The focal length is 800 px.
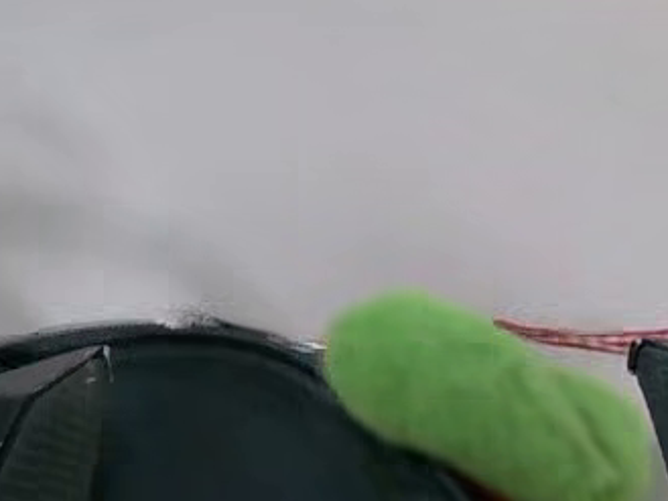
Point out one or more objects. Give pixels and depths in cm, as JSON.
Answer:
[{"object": "green tuft", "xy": [488, 398], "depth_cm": 16.6}]

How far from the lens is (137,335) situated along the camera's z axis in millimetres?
199

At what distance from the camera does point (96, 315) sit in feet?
0.72

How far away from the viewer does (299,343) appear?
0.701ft

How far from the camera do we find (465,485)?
0.563 feet

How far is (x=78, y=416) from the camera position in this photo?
8.8cm

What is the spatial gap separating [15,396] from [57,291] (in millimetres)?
157

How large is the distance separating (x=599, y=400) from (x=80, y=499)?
4.40 inches

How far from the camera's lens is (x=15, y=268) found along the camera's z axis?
0.23 metres

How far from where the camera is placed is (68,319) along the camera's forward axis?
0.715ft

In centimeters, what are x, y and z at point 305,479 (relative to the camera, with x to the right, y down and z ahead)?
(-0.6, 5.2, 17.7)

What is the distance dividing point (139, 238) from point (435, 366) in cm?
11.0

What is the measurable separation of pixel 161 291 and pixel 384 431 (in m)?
0.08

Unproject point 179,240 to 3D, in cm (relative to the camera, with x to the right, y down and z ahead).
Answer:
(-4.6, -0.3, 24.0)

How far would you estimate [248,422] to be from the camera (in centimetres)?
18.6
